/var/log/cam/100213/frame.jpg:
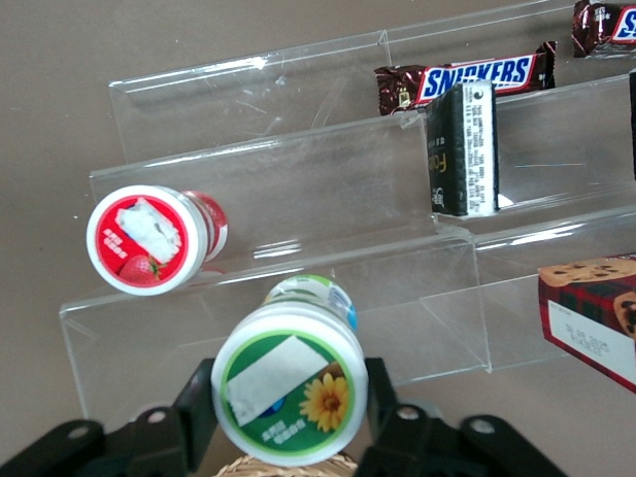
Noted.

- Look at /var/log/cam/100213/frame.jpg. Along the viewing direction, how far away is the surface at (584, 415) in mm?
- 385 mm
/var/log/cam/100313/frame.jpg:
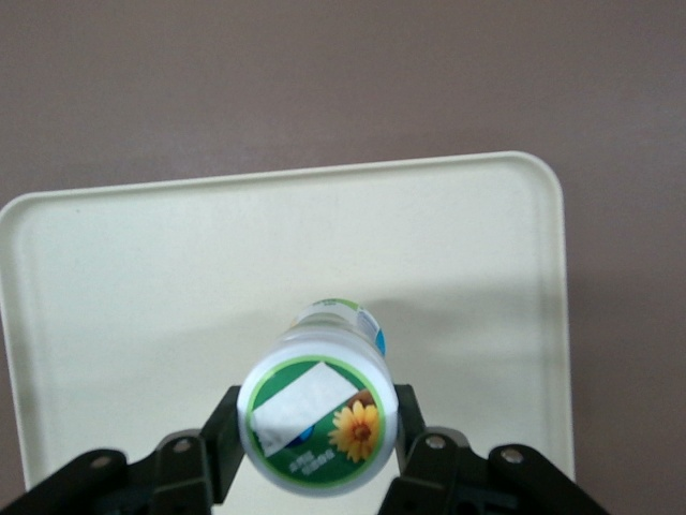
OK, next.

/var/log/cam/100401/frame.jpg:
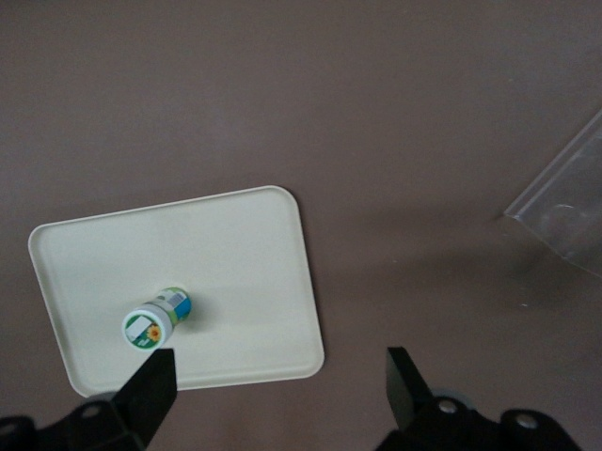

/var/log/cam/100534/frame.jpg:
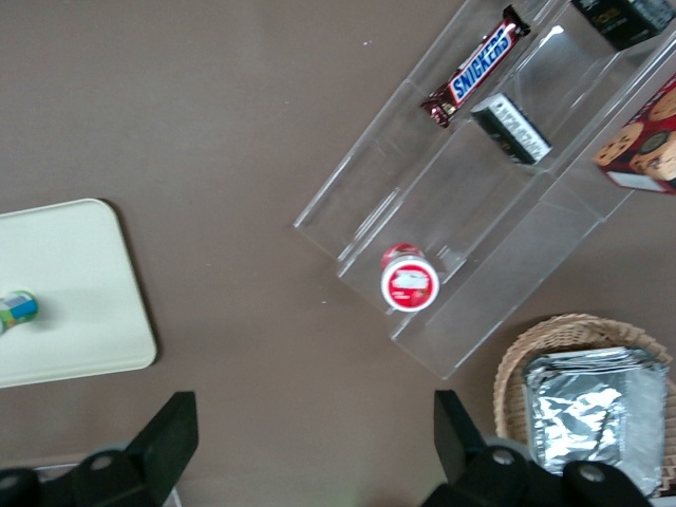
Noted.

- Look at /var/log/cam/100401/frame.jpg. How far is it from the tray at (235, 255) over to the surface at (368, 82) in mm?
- 277 mm
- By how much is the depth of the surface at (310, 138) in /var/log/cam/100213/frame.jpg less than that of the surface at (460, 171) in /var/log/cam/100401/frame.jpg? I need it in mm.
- 153 mm
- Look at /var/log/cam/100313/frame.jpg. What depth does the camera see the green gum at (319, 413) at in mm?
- 136 mm
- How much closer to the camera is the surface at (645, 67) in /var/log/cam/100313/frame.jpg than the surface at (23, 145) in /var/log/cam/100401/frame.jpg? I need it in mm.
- 211 mm
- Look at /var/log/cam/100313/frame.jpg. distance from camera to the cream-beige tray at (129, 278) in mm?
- 294 mm
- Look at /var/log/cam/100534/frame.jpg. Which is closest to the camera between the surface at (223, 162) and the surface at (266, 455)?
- the surface at (223, 162)
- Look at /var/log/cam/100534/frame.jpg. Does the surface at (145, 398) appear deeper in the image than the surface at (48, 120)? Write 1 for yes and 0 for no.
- 1
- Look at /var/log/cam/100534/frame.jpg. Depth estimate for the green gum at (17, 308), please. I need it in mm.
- 589 mm
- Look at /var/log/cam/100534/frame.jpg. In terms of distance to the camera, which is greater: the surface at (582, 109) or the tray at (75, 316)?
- the tray at (75, 316)
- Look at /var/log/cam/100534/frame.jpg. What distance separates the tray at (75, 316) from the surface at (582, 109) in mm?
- 760 mm
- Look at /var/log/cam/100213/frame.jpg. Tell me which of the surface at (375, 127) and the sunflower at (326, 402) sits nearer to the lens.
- the sunflower at (326, 402)
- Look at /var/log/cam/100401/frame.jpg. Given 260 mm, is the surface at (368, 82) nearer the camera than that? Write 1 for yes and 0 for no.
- 0
